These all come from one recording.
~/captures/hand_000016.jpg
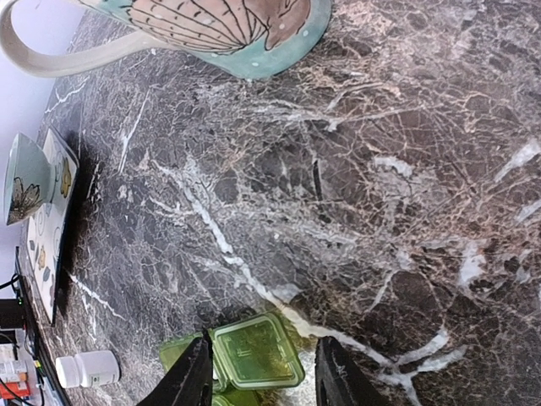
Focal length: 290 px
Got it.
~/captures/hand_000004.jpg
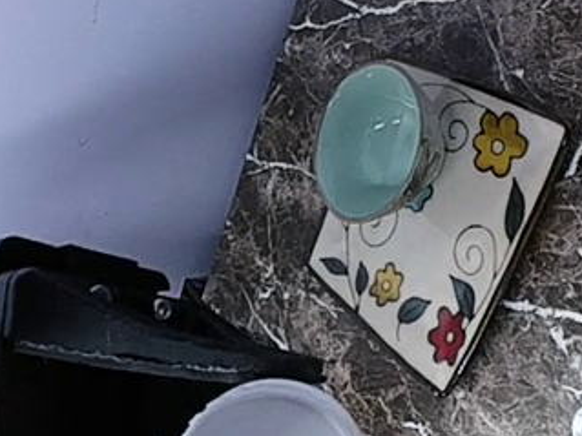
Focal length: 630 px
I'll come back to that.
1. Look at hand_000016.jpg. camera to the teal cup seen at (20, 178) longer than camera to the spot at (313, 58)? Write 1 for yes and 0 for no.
1
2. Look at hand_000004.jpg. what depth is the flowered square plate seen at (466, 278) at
434 mm
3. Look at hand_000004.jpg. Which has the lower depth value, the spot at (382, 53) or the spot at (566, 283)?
the spot at (566, 283)
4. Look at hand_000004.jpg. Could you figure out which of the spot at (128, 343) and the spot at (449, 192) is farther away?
the spot at (449, 192)
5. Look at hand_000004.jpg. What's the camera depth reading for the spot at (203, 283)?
823 mm
